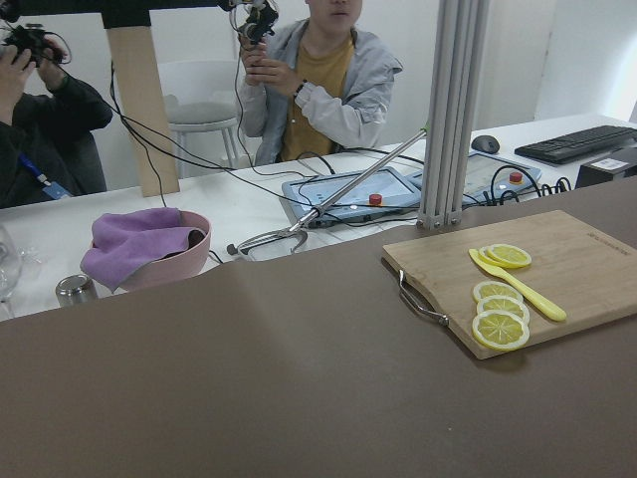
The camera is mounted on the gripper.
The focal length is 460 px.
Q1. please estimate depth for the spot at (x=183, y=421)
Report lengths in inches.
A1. About 17.3 inches.

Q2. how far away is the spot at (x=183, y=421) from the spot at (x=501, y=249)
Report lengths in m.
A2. About 0.462 metres.

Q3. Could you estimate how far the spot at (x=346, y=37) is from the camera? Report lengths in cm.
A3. About 131.8 centimetres.

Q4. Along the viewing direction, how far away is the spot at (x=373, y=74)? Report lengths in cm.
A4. About 132.3 centimetres.

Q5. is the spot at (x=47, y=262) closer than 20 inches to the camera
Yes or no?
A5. No.

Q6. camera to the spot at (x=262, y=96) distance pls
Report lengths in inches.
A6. About 53.9 inches.

